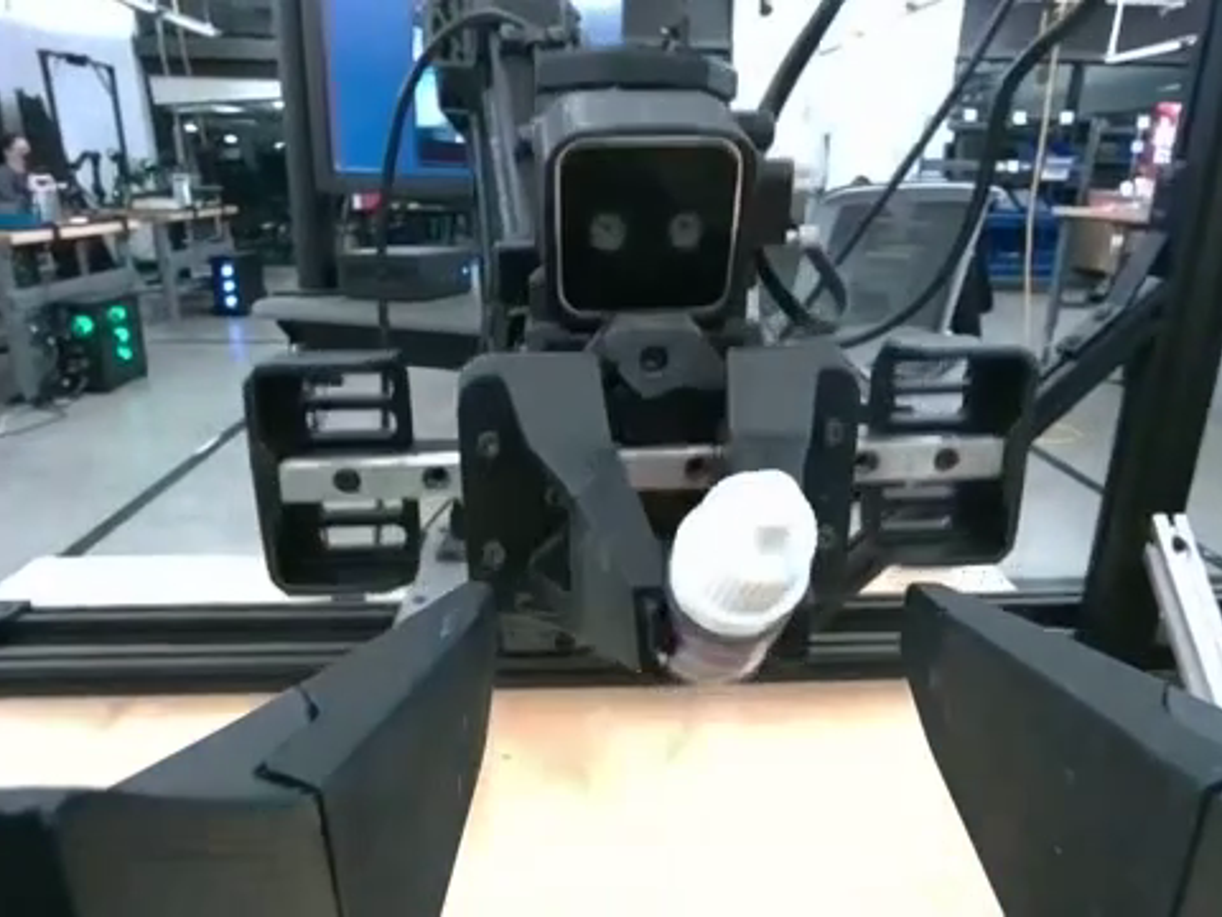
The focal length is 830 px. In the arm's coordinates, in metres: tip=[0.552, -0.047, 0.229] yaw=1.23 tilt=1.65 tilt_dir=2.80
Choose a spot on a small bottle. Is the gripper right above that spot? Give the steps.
Small bottle: at (749, 536)
Going straight down, the gripper lands at: (699, 611)
Offset right in the picture ≈ 0.005 m
Offset up in the picture ≈ -0.006 m (as if seen from straight overhead; perspective puts the point's pixel above the landing spot)
Picture right, in the arm's axes = (cos(yaw), sin(yaw)) = (cos(1.23), sin(1.23)) = (0.334, 0.942)
Picture up, in the arm's axes = (-sin(yaw), cos(yaw)) = (-0.942, 0.334)
Move = offset right · picture right + offset up · picture up = 0.005 · (0.334, 0.942) + (-0.006) · (-0.942, 0.334) = (0.007, 0.003) m
Target = tip + move = (0.552, -0.047) + (0.007, 0.003) = (0.559, -0.044) m
Distance to move = √(0.007² + 0.003²) = 0.008 m
Lined up (within 0.02 m)? 0.008 < 0.02, so yes
